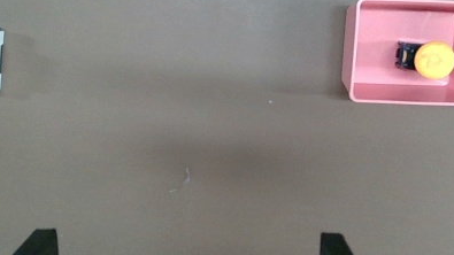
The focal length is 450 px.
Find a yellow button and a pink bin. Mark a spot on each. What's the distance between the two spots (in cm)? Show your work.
Yellow button: at (435, 60), depth ~ 44.5 cm
Pink bin: at (382, 22), depth ~ 52.1 cm
Difference across the image ~ 5.5 cm
Depth difference = 52.1 - 44.5 = 7.6 cm
Total distance = sqrt(difference across the image**2 + depth difference**2) = sqrt(5.5**2 + 7.6**2) = 9.4 cm
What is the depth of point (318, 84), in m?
0.538
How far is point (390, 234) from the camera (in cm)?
57.0
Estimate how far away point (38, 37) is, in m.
0.535
